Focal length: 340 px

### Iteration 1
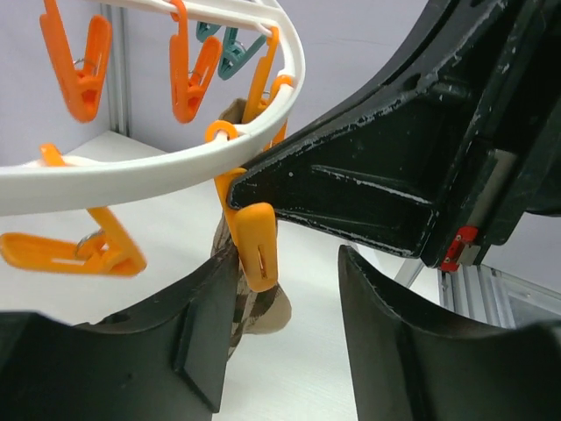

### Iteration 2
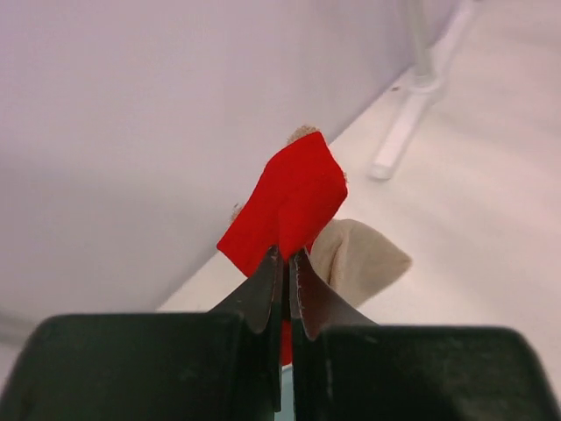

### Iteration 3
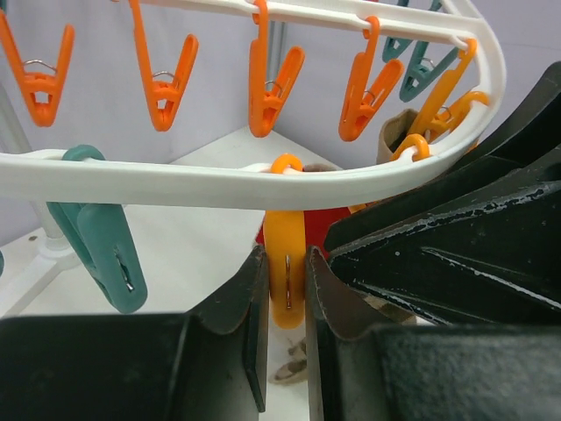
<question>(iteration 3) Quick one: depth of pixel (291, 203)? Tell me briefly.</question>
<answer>0.107 m from the camera.</answer>
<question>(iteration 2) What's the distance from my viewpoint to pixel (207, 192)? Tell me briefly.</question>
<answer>I'd say 0.547 m.</answer>
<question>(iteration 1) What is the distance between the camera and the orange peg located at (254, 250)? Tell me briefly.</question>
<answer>It's 0.129 m away.</answer>
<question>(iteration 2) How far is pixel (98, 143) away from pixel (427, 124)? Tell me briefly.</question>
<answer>About 0.473 m.</answer>
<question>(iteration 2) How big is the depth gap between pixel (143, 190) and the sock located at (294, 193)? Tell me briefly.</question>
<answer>About 0.365 m.</answer>
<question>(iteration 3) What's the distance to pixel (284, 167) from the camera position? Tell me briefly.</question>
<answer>Its depth is about 0.107 m.</answer>
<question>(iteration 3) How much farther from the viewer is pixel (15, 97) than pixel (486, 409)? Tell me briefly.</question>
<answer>0.365 m farther.</answer>
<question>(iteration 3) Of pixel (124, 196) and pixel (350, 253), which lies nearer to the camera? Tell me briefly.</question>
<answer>Pixel (124, 196) is closer to the camera.</answer>
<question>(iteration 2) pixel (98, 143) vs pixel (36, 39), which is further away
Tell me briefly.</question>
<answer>Pixel (98, 143) is further away.</answer>
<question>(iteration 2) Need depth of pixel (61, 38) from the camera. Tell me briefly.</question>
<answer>The depth is 0.346 m.</answer>
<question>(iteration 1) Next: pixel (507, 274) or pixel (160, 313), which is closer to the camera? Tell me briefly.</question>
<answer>Closer: pixel (160, 313)</answer>
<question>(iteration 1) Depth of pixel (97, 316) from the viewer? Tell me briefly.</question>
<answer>Estimated at 0.407 m.</answer>
